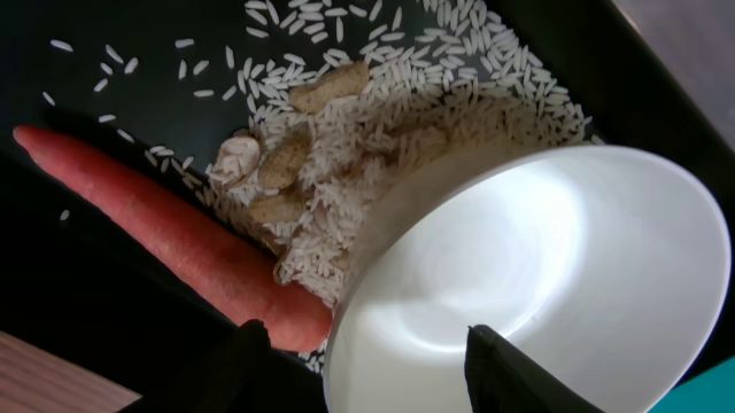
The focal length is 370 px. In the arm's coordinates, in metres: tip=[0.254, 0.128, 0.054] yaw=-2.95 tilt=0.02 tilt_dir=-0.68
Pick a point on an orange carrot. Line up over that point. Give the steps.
Orange carrot: pixel (210, 258)
Spot straight below the gripper: (368, 228)
Offset right in the picture ≈ -0.056 m
Offset up in the picture ≈ -0.002 m
Picture right, in the arm's axes = (cos(yaw), sin(yaw)) = (cos(-2.95), sin(-2.95)) = (-0.982, -0.190)
Picture up, in the arm's axes = (-sin(yaw), cos(yaw)) = (0.190, -0.982)
Move = offset right × picture right + offset up × picture up = -0.056 × (-0.982, -0.190) + (-0.002) × (0.190, -0.982) = (0.055, 0.013) m
New position = tip + move = (0.254, 0.128) + (0.055, 0.013) = (0.309, 0.141) m
Distance to move = √(0.055² + 0.013²) = 0.057 m
Lined up before moving (within 0.02 m)? 0.057 ≥ 0.02, so no
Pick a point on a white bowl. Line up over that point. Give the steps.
White bowl: pixel (559, 246)
Spot straight below the gripper: (368, 228)
Offset right in the picture ≈ 0.072 m
Offset up in the picture ≈ -0.001 m
Picture right, in the arm's axes = (cos(yaw), sin(yaw)) = (cos(-2.95), sin(-2.95)) = (-0.982, -0.190)
Picture up, in the arm's axes = (-sin(yaw), cos(yaw)) = (0.190, -0.982)
Move = offset right × picture right + offset up × picture up = 0.072 × (-0.982, -0.190) + (-0.001) × (0.190, -0.982) = (-0.071, -0.013) m
New position = tip + move = (0.254, 0.128) + (-0.071, -0.013) = (0.183, 0.115) m
Distance to move = √((-0.071)² + (-0.013)²) = 0.072 m
Lined up before moving (within 0.02 m)? 0.072 ≥ 0.02, so no
